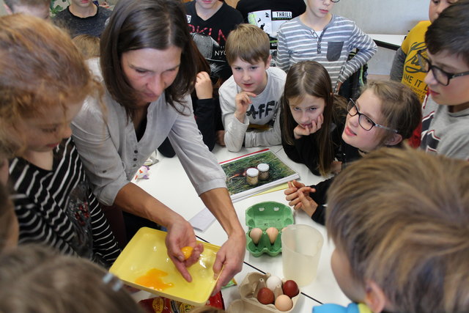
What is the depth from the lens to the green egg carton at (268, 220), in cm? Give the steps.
Opposite edges: (269, 201), (269, 256)
True size parallel to the image plane ≈ 21.4 cm
Apparent size = 256 − 201 = 55 px
Focal length ≈ 320 px
Depth = focal length × true size / apparent size = 320 × 21.4 / 55 = 124.5 cm
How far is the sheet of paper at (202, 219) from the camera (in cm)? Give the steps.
Opposite edges: (193, 228), (211, 213)
True size parallel to the image plane ≈ 9.3 cm
Apparent size = √((211 − 193)² + (228 − 213)²) = 23 px
Depth = focal length × true size / apparent size = 320 × 9.3 / 23 = 129.4 cm
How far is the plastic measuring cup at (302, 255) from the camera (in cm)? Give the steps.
Opposite edges: (302, 224), (302, 287)
True size parallel to the image plane ≈ 19.7 cm
Apparent size = 287 − 224 = 63 px
Depth = focal length × true size / apparent size = 320 × 19.7 / 63 = 100.1 cm
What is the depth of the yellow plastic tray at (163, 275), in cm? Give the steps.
Opposite edges: (118, 256), (216, 282)
True size parallel to the image plane ≈ 29.7 cm
Apparent size = √((216 − 118)² + (282 − 256)²) = 101 px
Depth = focal length × true size / apparent size = 320 × 29.7 / 101 = 94.1 cm
